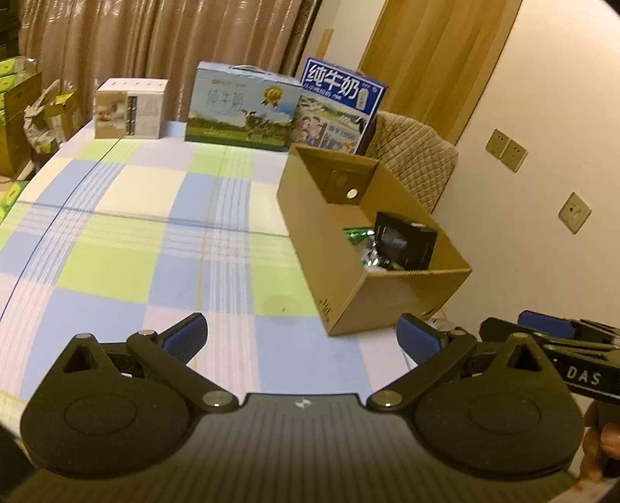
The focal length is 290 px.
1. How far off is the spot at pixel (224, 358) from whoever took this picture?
12.5 inches.
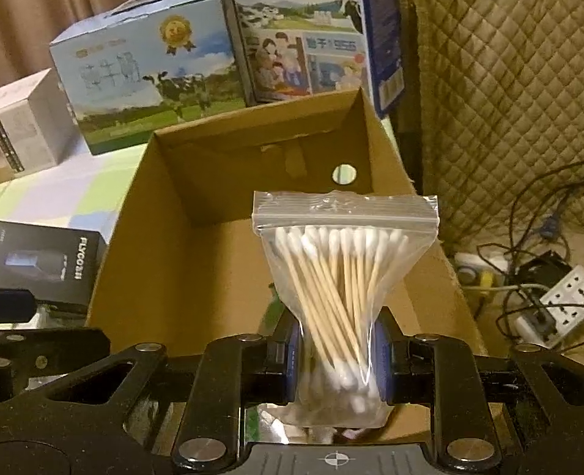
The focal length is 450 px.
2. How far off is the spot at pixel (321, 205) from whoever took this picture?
6.4 inches.
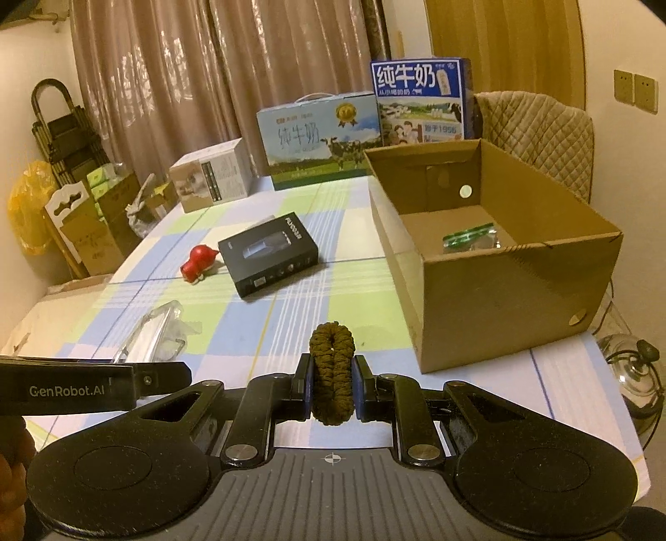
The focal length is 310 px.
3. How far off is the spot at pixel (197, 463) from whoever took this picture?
2.0 inches.
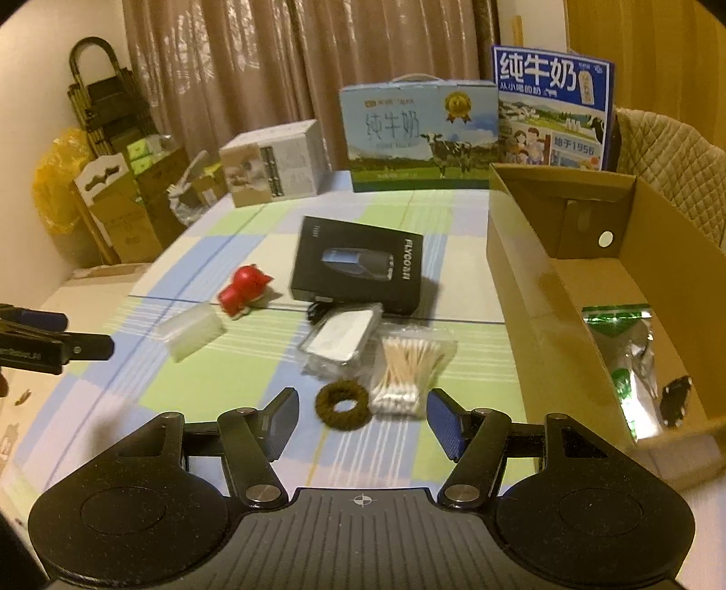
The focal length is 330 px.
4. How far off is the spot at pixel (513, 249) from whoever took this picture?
10.7 inches.
